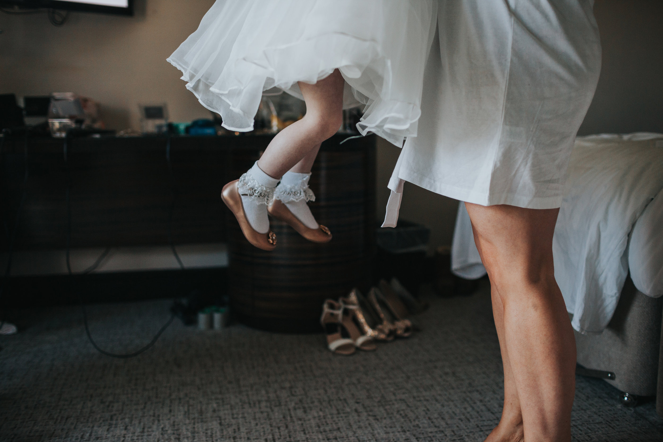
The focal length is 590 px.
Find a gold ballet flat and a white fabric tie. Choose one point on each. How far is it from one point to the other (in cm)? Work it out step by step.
Gold ballet flat: at (243, 220), depth ≈ 128.9 cm
White fabric tie: at (394, 196), depth ≈ 126.0 cm
Difference across the image ≈ 33.5 cm
Depth difference = 128.9 - 126.0 = 2.9 cm
Distance = √(difference across the image² + depth difference²) = √(33.5² + 2.9²) = 33.6 cm
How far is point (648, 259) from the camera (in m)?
1.523
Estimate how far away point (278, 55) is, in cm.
101.7
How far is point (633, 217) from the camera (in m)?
1.553
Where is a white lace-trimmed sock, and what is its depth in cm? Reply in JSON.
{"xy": [256, 197], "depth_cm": 123.7}
